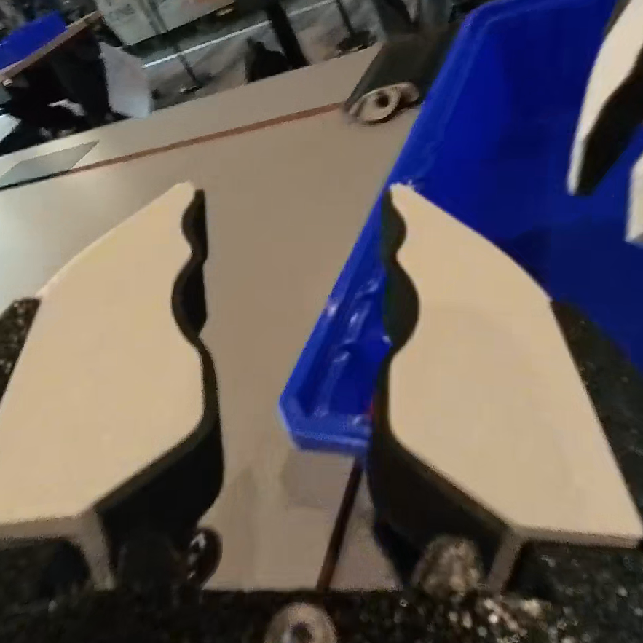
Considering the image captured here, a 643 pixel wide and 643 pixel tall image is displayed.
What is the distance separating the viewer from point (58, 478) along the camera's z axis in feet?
0.225

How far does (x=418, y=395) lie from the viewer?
0.263 feet

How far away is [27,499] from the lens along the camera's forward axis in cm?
6.7

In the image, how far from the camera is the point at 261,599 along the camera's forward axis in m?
0.057

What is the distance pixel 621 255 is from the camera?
0.362 metres

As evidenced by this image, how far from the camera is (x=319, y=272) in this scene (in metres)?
0.468
